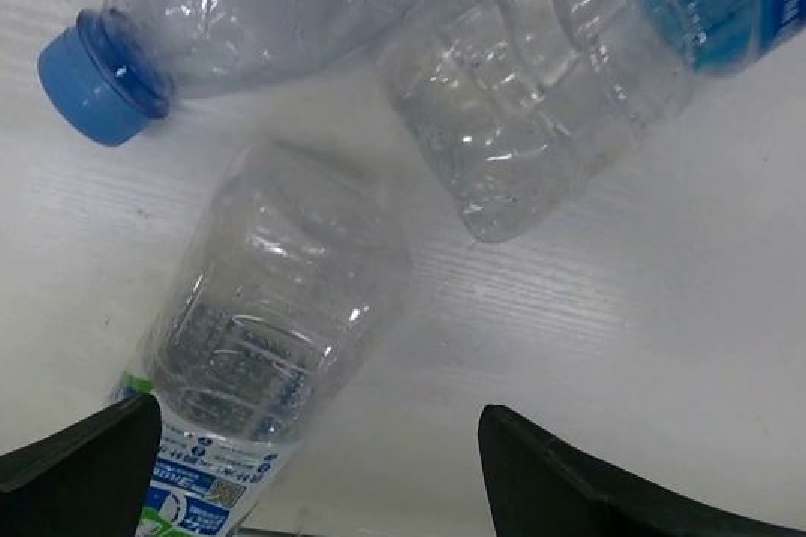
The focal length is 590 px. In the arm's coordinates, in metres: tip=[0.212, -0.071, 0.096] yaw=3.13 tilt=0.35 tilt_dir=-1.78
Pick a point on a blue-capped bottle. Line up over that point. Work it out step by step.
Blue-capped bottle: pixel (168, 39)
Going straight down, the gripper lands at: (309, 267)
Error right in the image: about -0.041 m
Error up in the image: about 0.079 m
Image right, in the arm's axes = (cos(yaw), sin(yaw)) = (cos(3.13), sin(3.13)) = (-1.000, 0.012)
Image up, in the arm's axes = (-sin(yaw), cos(yaw)) = (-0.012, -1.000)
Move = error right * image right + error up * image up = -0.041 * (-1.000, 0.012) + 0.079 * (-0.012, -1.000) = (0.040, -0.079) m
Goal = tip + move = (0.212, -0.071) + (0.040, -0.079) = (0.252, -0.150) m
Distance to move = sqrt(0.040^2 + (-0.079)^2) = 0.089 m
Lined up before the move (within 0.02 m)? 0.089 >= 0.02, so no
